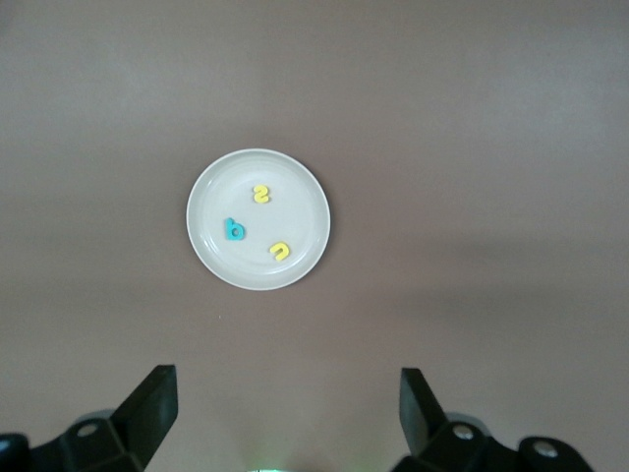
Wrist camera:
the point at [479, 178] distance from viewpoint = 53.1 cm
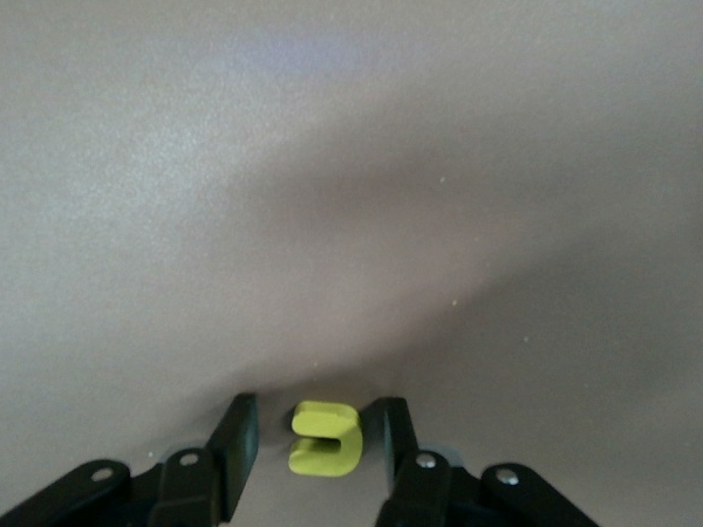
the point at [536, 416] distance from viewpoint = 15.9 cm
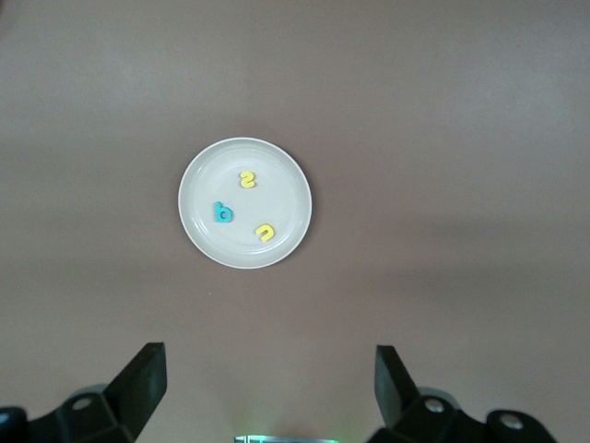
the point at [546, 162] distance from viewpoint = 52.4 cm
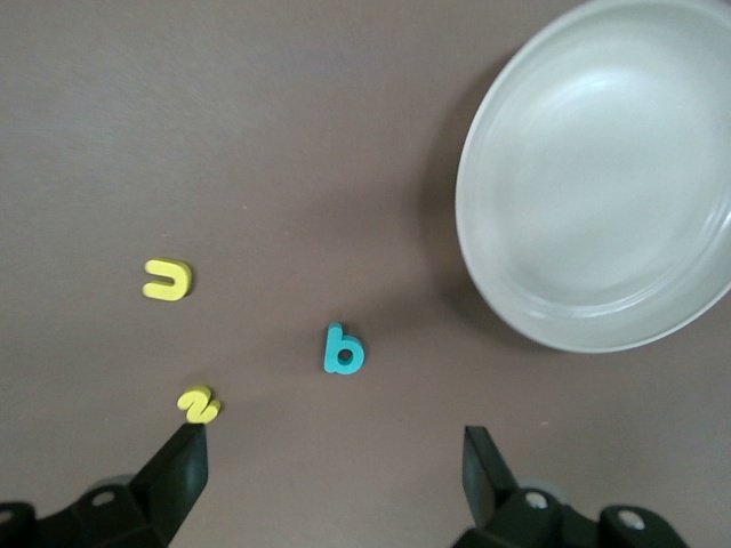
the point at [592, 225] distance from viewpoint = 27.3 cm
